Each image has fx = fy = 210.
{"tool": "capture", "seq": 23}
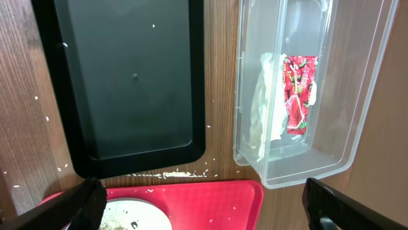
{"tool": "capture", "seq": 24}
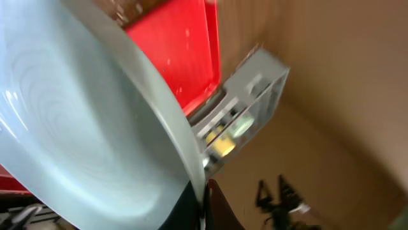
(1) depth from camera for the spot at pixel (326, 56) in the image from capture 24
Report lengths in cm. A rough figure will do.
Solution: 61 cm
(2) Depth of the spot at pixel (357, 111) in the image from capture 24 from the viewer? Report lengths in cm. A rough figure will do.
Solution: 66 cm
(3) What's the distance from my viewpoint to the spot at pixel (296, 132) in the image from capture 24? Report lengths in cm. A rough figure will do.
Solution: 89 cm
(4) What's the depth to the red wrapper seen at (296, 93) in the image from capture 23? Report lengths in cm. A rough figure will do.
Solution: 34 cm
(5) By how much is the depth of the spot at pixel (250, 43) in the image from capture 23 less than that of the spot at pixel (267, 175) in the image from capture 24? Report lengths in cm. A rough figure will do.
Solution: 53 cm
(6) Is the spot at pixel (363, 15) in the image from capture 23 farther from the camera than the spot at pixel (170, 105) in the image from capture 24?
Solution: Yep
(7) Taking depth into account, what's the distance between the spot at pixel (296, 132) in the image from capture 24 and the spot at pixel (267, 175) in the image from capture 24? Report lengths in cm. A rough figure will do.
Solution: 22 cm
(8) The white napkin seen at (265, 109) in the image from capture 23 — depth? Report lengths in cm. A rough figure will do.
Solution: 29 cm
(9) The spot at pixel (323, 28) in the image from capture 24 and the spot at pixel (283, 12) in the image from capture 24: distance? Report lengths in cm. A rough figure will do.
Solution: 12 cm
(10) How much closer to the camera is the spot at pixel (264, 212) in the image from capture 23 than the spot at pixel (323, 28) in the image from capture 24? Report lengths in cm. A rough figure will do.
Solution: 8 cm
